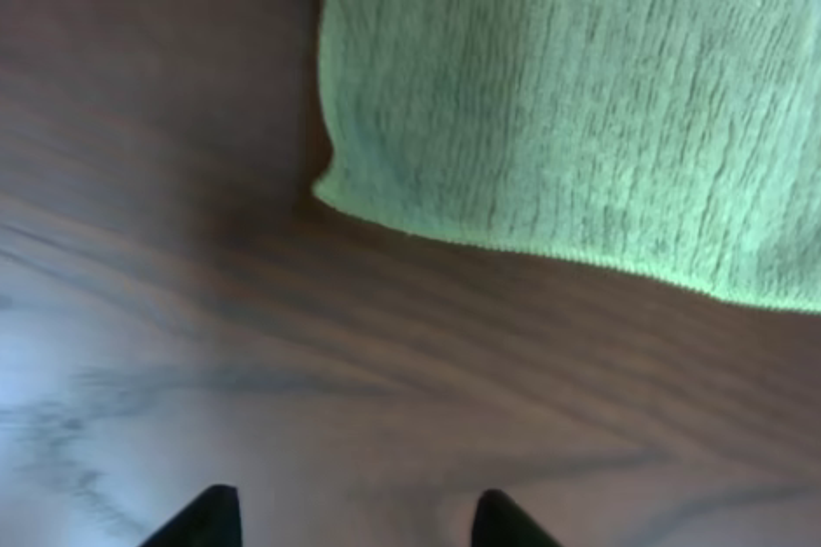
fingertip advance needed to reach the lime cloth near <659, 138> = 12.0 cm.
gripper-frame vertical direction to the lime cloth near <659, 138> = Up.
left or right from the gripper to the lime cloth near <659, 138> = Right.
